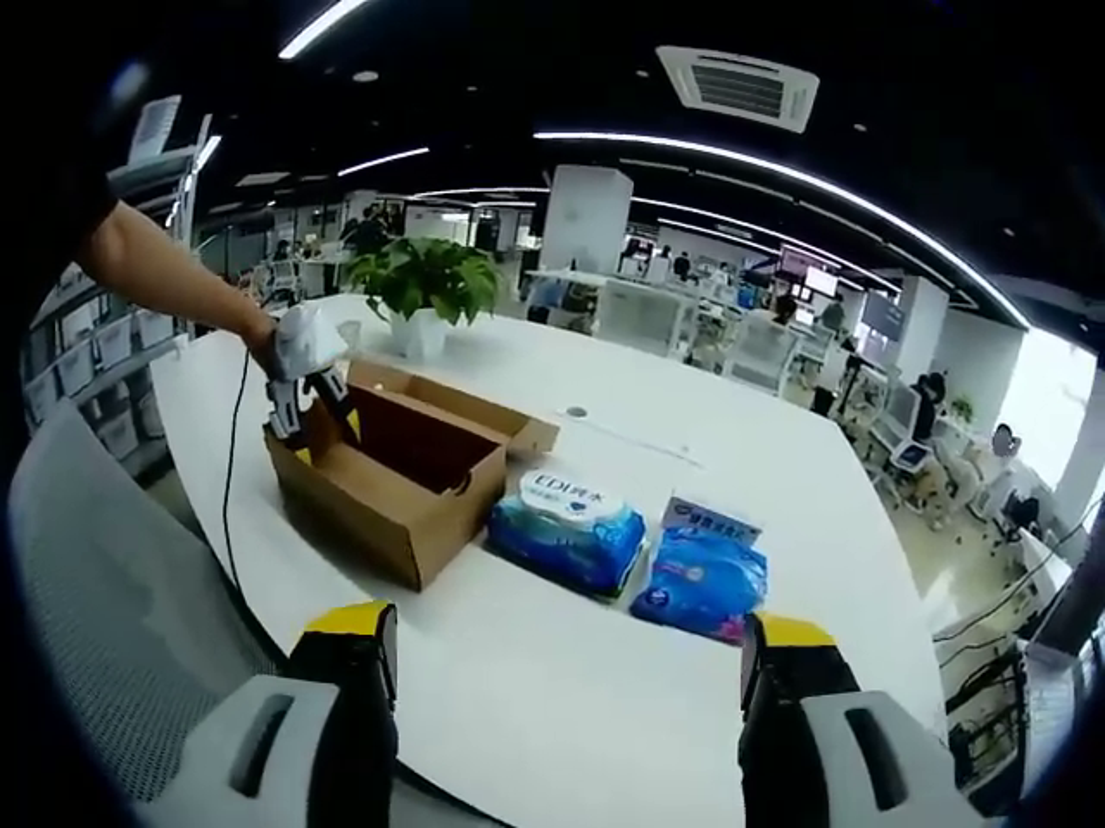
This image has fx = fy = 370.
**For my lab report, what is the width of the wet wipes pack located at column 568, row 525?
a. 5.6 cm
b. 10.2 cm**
b

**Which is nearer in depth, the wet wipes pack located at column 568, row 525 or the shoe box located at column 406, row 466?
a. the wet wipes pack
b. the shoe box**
a

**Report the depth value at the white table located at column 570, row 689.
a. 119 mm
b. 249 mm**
b

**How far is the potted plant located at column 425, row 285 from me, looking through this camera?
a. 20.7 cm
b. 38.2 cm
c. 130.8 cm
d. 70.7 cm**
d

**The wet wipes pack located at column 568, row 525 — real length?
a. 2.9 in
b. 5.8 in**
b

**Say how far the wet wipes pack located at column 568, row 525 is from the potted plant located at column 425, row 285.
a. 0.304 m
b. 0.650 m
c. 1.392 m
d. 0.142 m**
b

